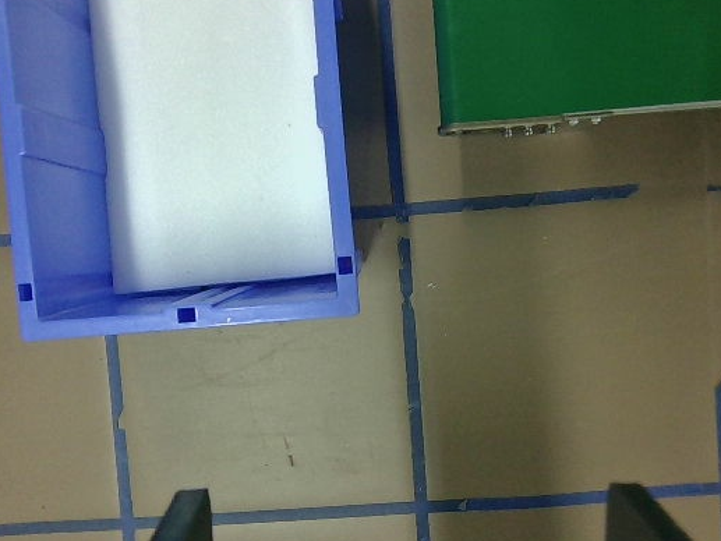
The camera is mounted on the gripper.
Query: Could you check if the spot at (421,142) is closer to the camera than 90 cm?
Result: Yes
Query: Next, the distance between the spot at (184,23) and the spot at (513,396). [cm]
Result: About 38.3 cm apart.
Query: From this vantage point, how far off is the spot at (269,108)? [cm]
Result: Roughly 47.9 cm.
Query: Could you estimate how far the spot at (632,296) is from the camera? [cm]
Result: The camera is 50.4 cm from the spot at (632,296).
Query: Find the depth of the spot at (184,23). [cm]
Result: 48.0 cm or so.
Query: What's the distance to the spot at (693,204) from the camera position? [cm]
Result: It's roughly 49.7 cm from the lens.
